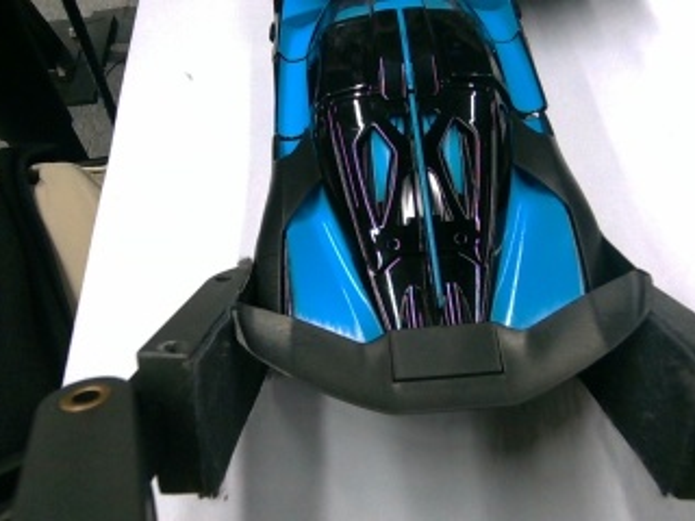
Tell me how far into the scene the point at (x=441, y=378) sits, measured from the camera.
6.2 centimetres

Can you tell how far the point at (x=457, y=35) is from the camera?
8.9 centimetres

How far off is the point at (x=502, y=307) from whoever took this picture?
7.1 centimetres

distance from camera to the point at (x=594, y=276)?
7.4 centimetres

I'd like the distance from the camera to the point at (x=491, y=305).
7.1 centimetres

